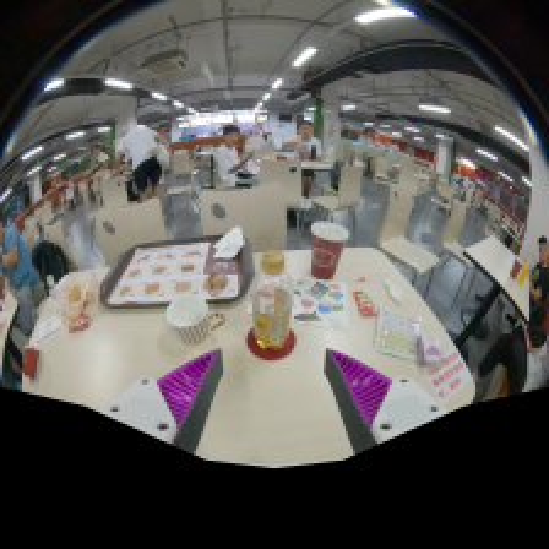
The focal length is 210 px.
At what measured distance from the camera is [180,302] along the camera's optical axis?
1.251 feet

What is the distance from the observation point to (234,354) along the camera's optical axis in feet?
1.165

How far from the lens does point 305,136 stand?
7.370ft

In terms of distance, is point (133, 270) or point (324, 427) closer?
point (324, 427)

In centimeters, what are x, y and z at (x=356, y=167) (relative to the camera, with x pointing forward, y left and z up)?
(166.9, -72.9, 95.3)

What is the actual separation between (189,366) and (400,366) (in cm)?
37.6

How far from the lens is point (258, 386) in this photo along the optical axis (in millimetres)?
307

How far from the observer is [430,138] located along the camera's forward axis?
5061mm

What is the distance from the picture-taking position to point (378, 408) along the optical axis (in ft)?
0.242

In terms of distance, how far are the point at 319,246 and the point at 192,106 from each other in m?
7.902

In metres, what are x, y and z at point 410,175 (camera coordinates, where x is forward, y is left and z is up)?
(2.742, -2.234, 1.627)

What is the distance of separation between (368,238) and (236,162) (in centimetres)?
186.7

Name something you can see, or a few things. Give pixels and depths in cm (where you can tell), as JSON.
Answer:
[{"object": "flat leaflets", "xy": [322, 302], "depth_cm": 46.5}, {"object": "red paper cup", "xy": [329, 248], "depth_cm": 46.8}, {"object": "glass pitcher", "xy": [270, 314]}]

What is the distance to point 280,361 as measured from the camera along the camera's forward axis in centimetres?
34.7

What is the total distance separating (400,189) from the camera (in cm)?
120.4

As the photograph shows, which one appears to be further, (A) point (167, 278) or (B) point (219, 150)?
(B) point (219, 150)

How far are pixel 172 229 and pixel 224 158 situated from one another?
1147 mm
